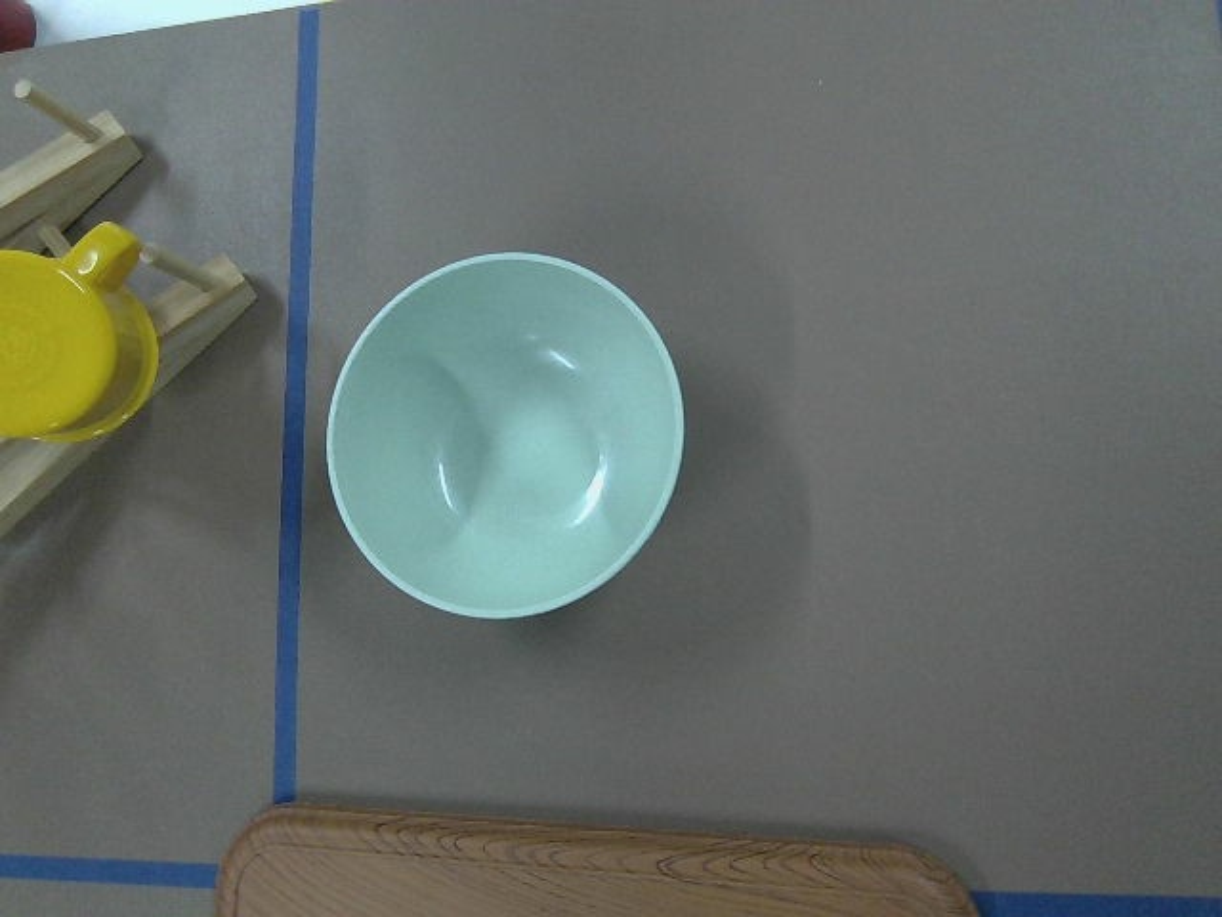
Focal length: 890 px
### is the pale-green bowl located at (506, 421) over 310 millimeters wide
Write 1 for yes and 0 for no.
0

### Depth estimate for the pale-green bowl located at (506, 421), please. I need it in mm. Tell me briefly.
About 376 millimeters from the camera.

